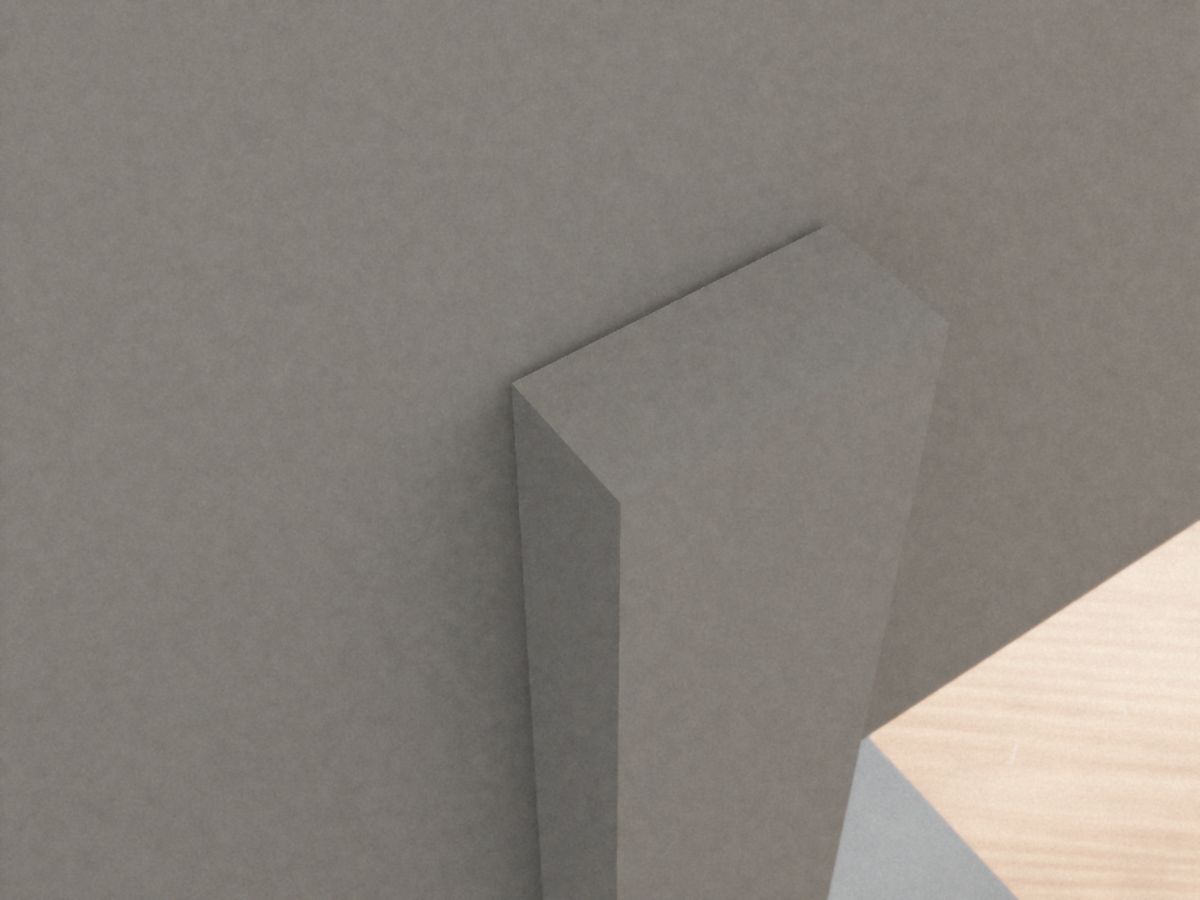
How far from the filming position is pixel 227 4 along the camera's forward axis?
6.58 inches

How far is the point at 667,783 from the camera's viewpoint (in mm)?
279

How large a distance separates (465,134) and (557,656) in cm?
9.6

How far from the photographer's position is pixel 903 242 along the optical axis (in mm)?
268

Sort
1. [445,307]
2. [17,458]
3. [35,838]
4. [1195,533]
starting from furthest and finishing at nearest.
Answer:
[1195,533], [35,838], [445,307], [17,458]

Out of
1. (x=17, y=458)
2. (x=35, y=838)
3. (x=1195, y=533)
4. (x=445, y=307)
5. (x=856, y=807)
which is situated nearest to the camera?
(x=17, y=458)

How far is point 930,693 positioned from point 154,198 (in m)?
0.27

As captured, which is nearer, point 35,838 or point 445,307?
point 445,307

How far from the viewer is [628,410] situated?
226 mm

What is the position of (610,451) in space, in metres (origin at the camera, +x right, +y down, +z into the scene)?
(0.001, 0.000, 0.222)

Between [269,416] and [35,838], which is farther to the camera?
[35,838]

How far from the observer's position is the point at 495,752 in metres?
0.30

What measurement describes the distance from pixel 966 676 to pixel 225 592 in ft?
1.15

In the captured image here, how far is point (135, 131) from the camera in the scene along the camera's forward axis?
0.17 m

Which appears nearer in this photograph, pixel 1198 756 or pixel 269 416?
pixel 269 416

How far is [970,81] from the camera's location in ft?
0.82

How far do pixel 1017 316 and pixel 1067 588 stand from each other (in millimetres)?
124

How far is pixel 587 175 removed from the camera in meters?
0.21

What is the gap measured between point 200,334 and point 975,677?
383mm

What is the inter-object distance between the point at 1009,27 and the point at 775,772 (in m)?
0.13

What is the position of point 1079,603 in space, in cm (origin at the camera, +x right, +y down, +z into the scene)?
(15.2, 4.9, 54.9)

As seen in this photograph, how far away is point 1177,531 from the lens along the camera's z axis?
1.414 ft

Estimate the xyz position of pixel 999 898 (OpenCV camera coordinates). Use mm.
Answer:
(109, 122, 473)
